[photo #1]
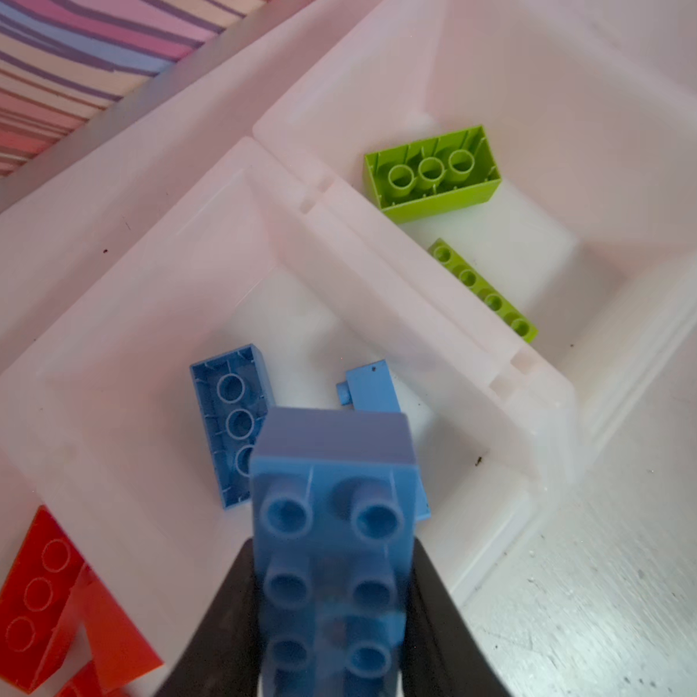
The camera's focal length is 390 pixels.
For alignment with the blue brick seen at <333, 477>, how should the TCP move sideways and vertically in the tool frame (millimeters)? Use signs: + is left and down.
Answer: -2, -35
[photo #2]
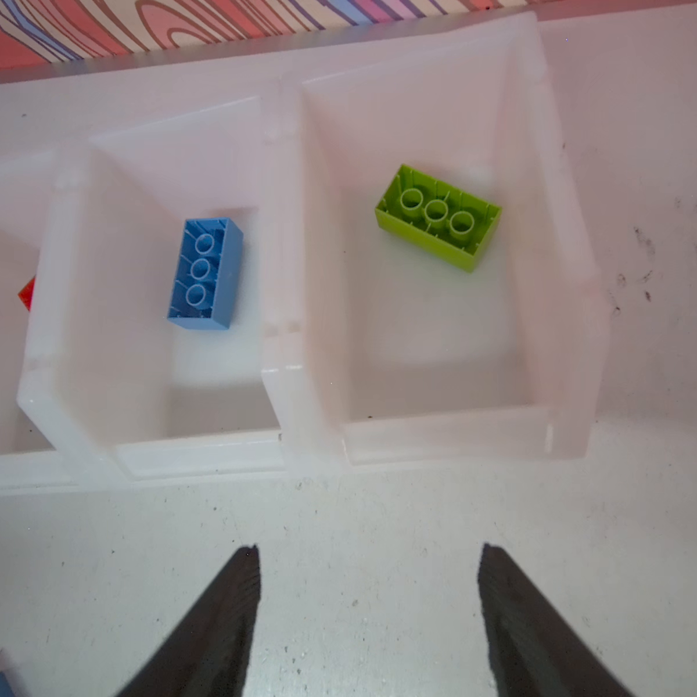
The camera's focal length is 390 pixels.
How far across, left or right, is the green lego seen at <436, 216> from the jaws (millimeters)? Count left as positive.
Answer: -45
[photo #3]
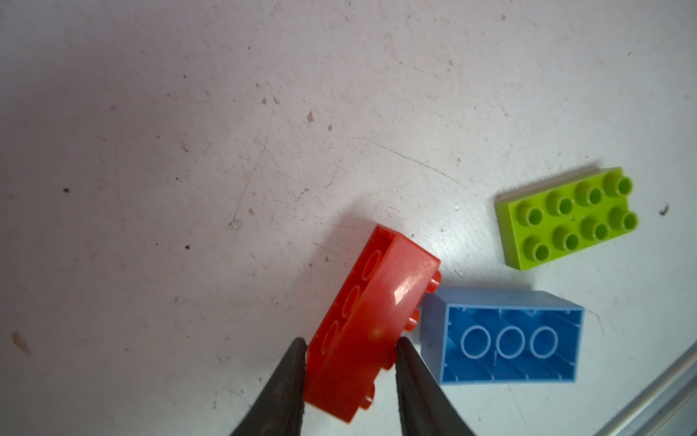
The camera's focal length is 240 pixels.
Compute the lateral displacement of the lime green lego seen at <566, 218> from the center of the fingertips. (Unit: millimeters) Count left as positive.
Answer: -104
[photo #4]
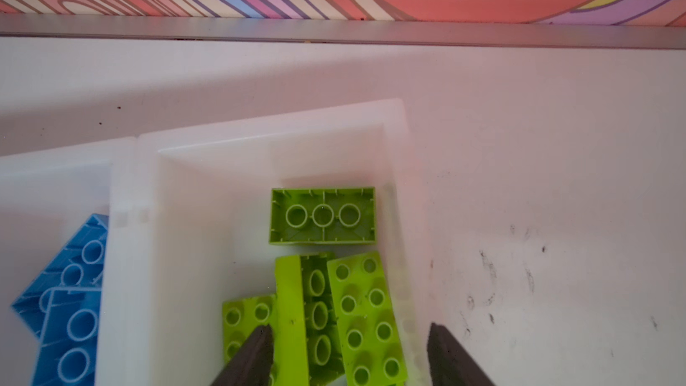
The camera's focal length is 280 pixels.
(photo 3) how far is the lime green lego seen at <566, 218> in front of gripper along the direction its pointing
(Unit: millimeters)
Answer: 41
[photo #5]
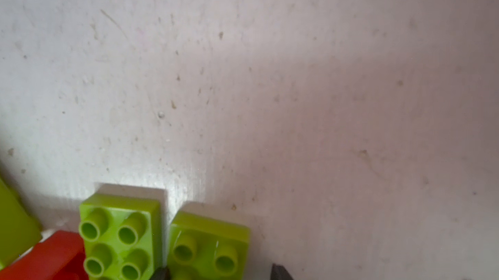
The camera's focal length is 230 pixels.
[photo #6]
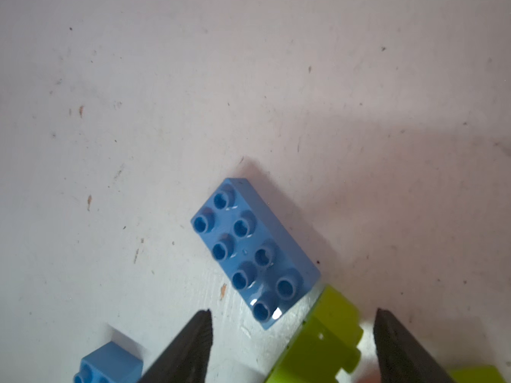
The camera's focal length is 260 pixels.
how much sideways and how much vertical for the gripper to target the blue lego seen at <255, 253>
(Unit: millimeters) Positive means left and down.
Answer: +14, -6
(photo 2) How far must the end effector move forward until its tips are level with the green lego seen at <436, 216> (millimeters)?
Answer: 173
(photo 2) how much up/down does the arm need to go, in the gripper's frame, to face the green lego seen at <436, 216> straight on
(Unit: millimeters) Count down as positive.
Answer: -48
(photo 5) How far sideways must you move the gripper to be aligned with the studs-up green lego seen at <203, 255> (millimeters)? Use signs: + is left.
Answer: +4
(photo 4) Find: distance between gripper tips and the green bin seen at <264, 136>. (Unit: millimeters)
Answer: 83
